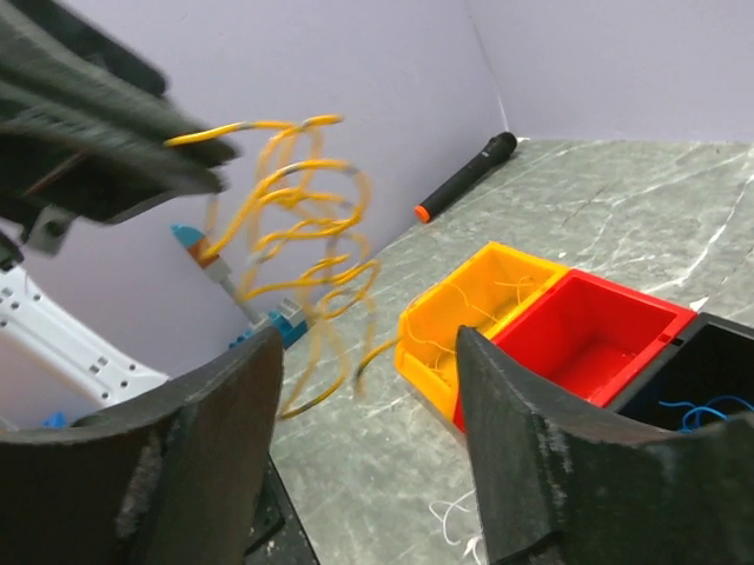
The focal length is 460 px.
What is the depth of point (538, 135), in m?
0.896
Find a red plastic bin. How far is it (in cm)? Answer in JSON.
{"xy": [593, 332], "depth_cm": 45.3}
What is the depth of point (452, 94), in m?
0.874
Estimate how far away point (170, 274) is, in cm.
71.6
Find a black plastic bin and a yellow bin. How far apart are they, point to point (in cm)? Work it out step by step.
Black plastic bin: at (705, 364), depth ~ 33.7 cm
Yellow bin: at (501, 281), depth ~ 54.3 cm
Offset in the image plane ~ 11.6 cm
Depth offset = 54.3 - 33.7 = 20.6 cm
Distance = sqrt(offset in the image plane**2 + depth offset**2) = sqrt(11.6**2 + 20.6**2) = 23.6 cm
